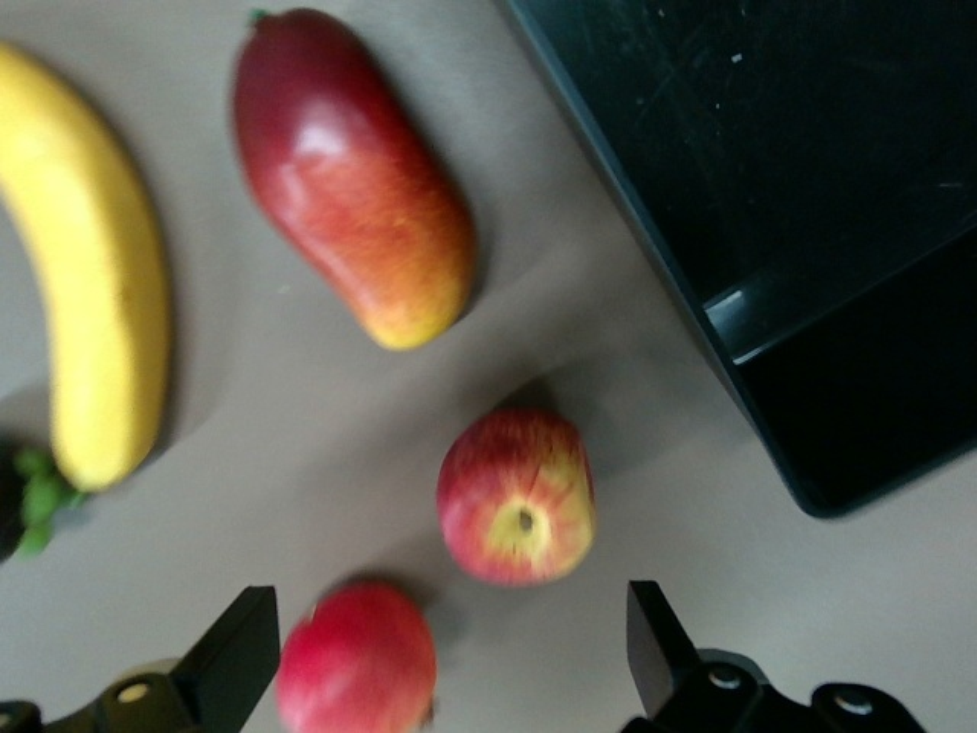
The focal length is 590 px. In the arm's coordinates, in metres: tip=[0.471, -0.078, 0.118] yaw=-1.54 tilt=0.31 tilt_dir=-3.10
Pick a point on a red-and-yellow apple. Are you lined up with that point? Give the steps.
Red-and-yellow apple: at (516, 497)
Spot straight below the gripper: (466, 443)
Error right in the image ≈ 0.020 m
Error up in the image ≈ -0.014 m
Image right, in the arm's axes = (cos(yaw), sin(yaw)) = (cos(-1.54), sin(-1.54)) = (0.031, -1.000)
Image up, in the arm's axes = (-sin(yaw), cos(yaw)) = (1.000, 0.031)
Move = error right * image right + error up * image up = 0.020 * (0.031, -1.000) + (-0.014) * (1.000, 0.031) = (-0.013, -0.020) m
New position = tip + move = (0.471, -0.078) + (-0.013, -0.020) = (0.458, -0.098) m
Distance to move = sqrt((-0.013)^2 + (-0.020)^2) = 0.024 m
Lined up (within 0.02 m)? 0.024 >= 0.02, so no
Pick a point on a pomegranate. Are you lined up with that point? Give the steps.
Pomegranate: at (356, 678)
Spot straight below the gripper: (466, 443)
Error right in the image ≈ -0.053 m
Error up in the image ≈ -0.109 m
Image right, in the arm's axes = (cos(yaw), sin(yaw)) = (cos(-1.54), sin(-1.54)) = (0.031, -1.000)
Image up, in the arm's axes = (-sin(yaw), cos(yaw)) = (1.000, 0.031)
Move = error right * image right + error up * image up = -0.053 * (0.031, -1.000) + (-0.109) * (1.000, 0.031) = (-0.111, 0.050) m
New position = tip + move = (0.471, -0.078) + (-0.111, 0.050) = (0.360, -0.028) m
Distance to move = sqrt((-0.111)^2 + 0.050^2) = 0.122 m
Lined up (within 0.02 m)? 0.122 >= 0.02, so no
